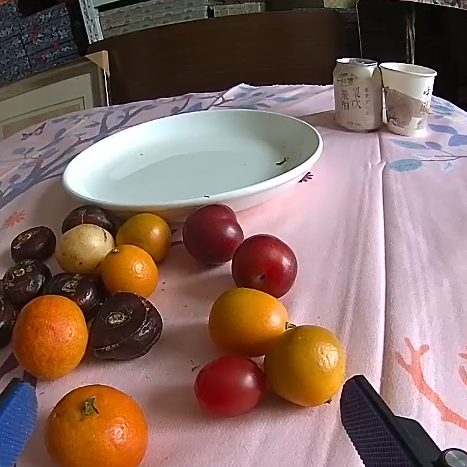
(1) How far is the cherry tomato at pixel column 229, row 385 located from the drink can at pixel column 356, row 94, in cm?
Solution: Approx. 39.6 cm.
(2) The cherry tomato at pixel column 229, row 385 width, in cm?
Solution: Approx. 3.2 cm.
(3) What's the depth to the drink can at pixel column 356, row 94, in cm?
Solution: Approx. 38.7 cm.
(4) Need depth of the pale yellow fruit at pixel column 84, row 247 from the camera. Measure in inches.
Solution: Approx. 9.7 in.
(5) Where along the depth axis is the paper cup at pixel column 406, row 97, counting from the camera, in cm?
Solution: Approx. 35.3 cm.
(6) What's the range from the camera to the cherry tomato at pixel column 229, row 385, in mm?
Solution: Approx. 157 mm.
